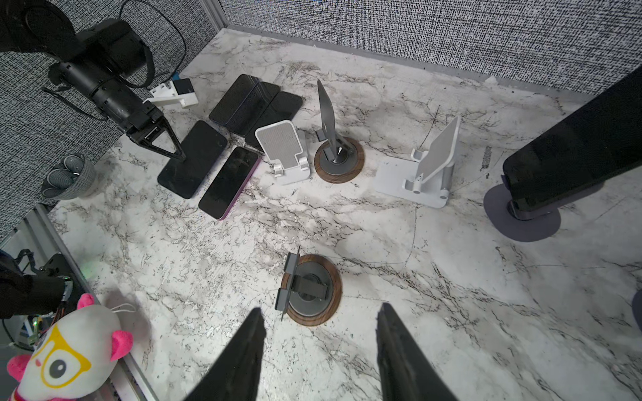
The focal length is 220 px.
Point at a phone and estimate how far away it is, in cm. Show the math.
Location: (232, 177)
Endpoints: (209, 214), (250, 150)
Size in the image = sqrt((250 - 209)^2 + (214 - 150)^2) = 76 px
True size ≈ 14.6 cm
Distance = focal length * true size / size in the image = 220 * 14.6 / 76 = 42.3 cm
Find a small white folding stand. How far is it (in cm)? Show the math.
Location: (282, 141)
Endpoints: (275, 123), (294, 182)
Size in the image = sqrt((294 - 275)^2 + (182 - 123)^2) = 62 px
True size ≈ 11.1 cm
Distance = focal length * true size / size in the image = 220 * 11.1 / 62 = 39.4 cm
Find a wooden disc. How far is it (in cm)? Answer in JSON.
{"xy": [308, 320], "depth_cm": 31.7}
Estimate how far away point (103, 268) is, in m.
0.456
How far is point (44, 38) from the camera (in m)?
0.298
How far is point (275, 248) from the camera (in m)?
0.383
